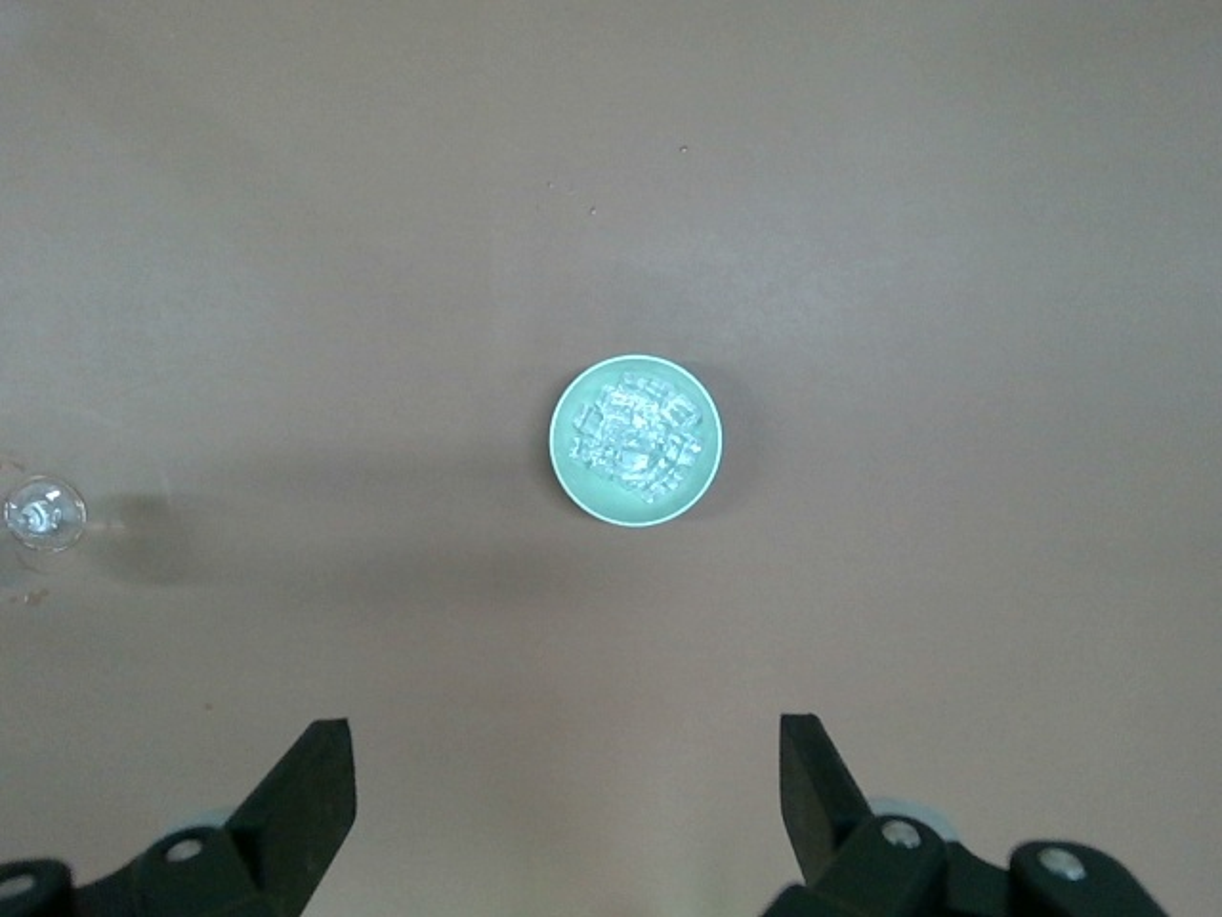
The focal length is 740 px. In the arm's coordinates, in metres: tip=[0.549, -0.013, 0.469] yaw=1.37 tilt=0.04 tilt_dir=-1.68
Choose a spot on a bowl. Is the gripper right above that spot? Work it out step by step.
Bowl: pixel (636, 440)
Where the gripper would land: (618, 469)
Error right in the picture ≈ 0.015 m
Error up in the picture ≈ 0.023 m
Picture right, in the arm's axes = (cos(yaw), sin(yaw)) = (cos(1.37), sin(1.37)) = (0.199, 0.980)
Picture up, in the arm's axes = (-sin(yaw), cos(yaw)) = (-0.980, 0.199)
Move = error right * picture right + error up * picture up = 0.015 * (0.199, 0.980) + 0.023 * (-0.980, 0.199) = (-0.020, 0.019) m
Goal = tip + move = (0.549, -0.013) + (-0.020, 0.019) = (0.529, 0.006) m
Distance to move = sqrt((-0.020)^2 + 0.019^2) = 0.028 m
Lined up (within 0.02 m)? 0.028 >= 0.02, so no
